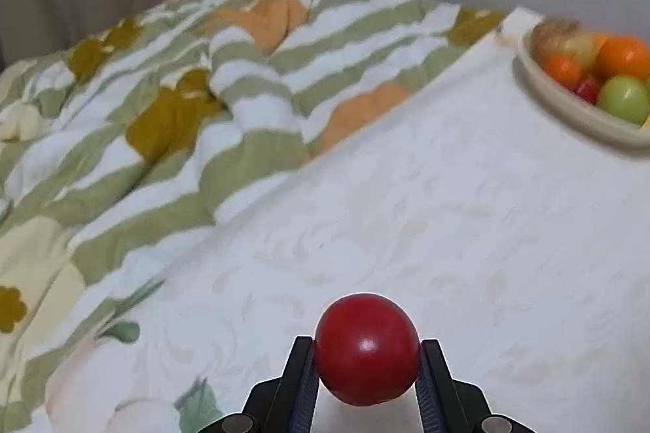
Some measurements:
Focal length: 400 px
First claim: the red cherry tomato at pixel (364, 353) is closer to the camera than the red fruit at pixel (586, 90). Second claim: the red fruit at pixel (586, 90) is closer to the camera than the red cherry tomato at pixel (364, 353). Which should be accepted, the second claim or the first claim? The first claim
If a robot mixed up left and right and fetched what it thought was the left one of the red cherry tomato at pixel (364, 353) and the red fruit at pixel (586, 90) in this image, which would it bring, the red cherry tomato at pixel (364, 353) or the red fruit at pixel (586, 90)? The red fruit
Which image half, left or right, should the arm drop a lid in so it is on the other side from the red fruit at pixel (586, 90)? Left
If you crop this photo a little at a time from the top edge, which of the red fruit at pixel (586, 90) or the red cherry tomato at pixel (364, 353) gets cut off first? The red fruit
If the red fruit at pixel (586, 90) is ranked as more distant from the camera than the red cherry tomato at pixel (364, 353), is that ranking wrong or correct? Correct
